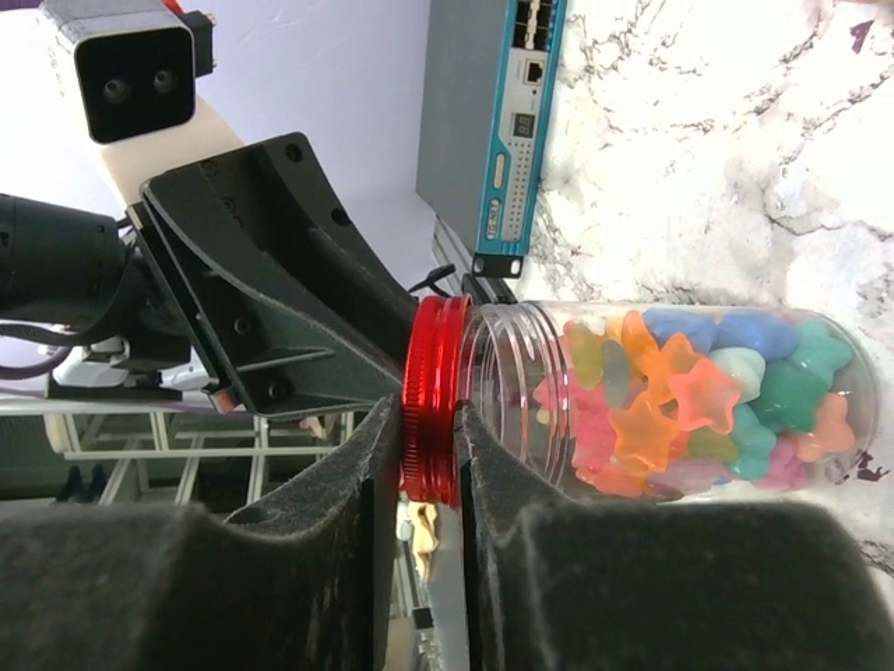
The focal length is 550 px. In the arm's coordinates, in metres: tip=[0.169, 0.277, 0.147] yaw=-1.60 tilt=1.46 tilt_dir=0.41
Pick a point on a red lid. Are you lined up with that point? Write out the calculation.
Red lid: at (436, 341)
Where the gripper would land, going straight down: (429, 411)
Error right in the image ≈ 0.006 m
Error up in the image ≈ 0.018 m
Image right, in the arm's axes = (cos(yaw), sin(yaw)) = (cos(-1.60), sin(-1.60)) = (-0.029, -1.000)
Image up, in the arm's axes = (-sin(yaw), cos(yaw)) = (1.000, -0.029)
Move = error right × image right + error up × image up = 0.006 × (-0.029, -1.000) + 0.018 × (1.000, -0.029) = (0.018, -0.007) m
Target = tip + move = (0.169, 0.277) + (0.018, -0.007) = (0.187, 0.270) m
Distance to move = √(0.018² + (-0.007)²) = 0.019 m
Lined up (within 0.02 m)? 0.019 < 0.02, so yes
